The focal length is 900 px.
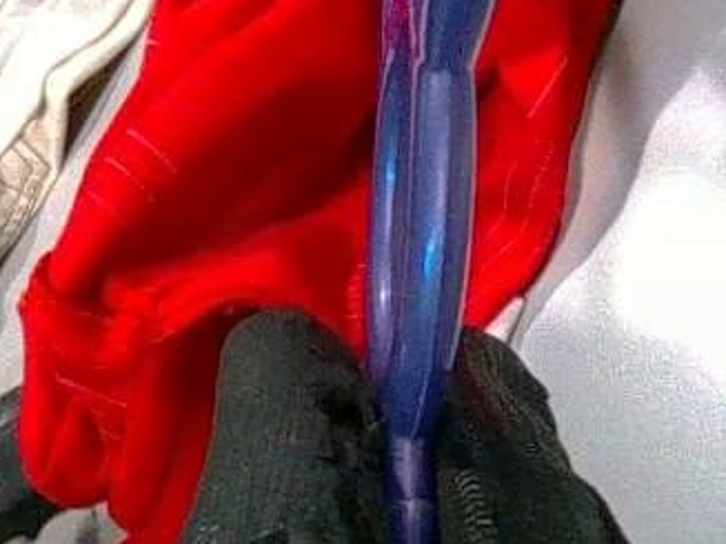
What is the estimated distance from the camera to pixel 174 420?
0.178 m

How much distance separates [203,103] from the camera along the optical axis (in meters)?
0.180

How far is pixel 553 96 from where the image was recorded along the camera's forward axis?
190 millimetres

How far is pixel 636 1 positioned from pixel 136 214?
0.116 meters

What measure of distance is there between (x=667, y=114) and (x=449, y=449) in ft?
0.415

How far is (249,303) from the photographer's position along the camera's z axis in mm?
177

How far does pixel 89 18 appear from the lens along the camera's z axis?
0.467 m

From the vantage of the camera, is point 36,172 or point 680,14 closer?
point 680,14

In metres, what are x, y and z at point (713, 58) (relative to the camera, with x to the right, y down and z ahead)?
(0.067, -0.041, 0.176)

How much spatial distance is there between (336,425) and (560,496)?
1.8cm

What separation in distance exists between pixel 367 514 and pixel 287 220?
137mm

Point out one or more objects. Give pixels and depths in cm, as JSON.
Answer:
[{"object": "bar", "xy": [418, 147], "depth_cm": 7.5}]

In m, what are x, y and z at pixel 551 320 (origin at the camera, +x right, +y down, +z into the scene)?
(0.036, 0.009, 0.177)

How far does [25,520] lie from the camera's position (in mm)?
212

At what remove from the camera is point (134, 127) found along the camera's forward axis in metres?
0.180

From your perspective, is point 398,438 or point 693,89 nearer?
point 398,438

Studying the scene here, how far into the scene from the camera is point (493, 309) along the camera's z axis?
187 millimetres
